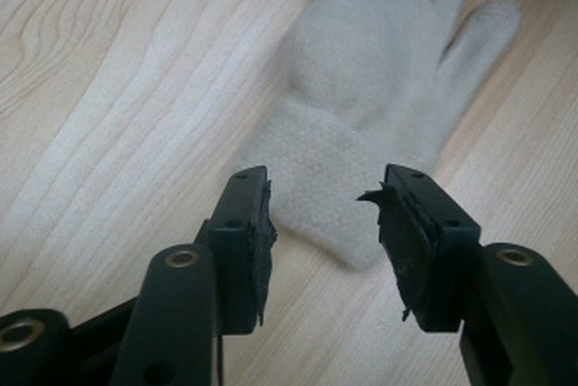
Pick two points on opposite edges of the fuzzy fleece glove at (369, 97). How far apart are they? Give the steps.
Physical size: about 8.7 cm
Edges: (284, 47), (444, 142)
Apparent size = sqrt((444 - 284)^2 + (142 - 47)^2) = 186 px
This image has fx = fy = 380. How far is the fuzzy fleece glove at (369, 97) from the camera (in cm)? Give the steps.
Depth = focal length * physical size / apparent size = 380 * 8.7 / 186 = 17.8 cm
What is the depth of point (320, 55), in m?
0.157
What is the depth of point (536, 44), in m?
0.208
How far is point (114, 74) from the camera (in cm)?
17.5
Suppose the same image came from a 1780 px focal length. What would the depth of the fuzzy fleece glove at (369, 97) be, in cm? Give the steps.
Depth = focal length * physical size / apparent size = 1780 * 8.7 / 186 = 83.3 cm
